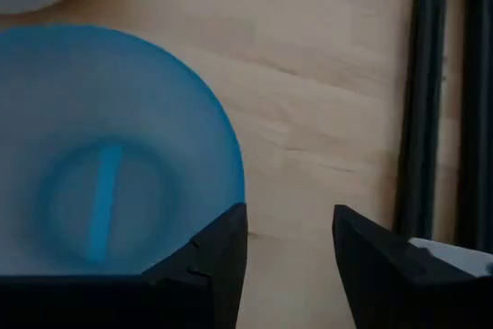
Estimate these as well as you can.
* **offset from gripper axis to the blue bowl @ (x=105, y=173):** 123 millimeters to the left / 24 millimeters down
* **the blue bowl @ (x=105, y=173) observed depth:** 214 millimeters
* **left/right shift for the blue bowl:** 123 millimeters to the left
